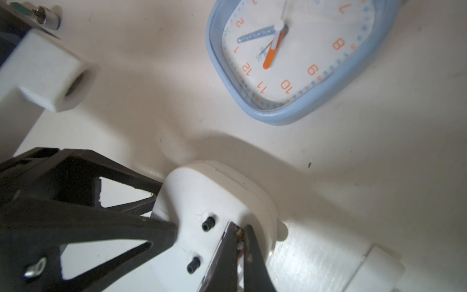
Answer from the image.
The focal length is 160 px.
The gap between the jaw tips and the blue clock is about 107 millimeters.
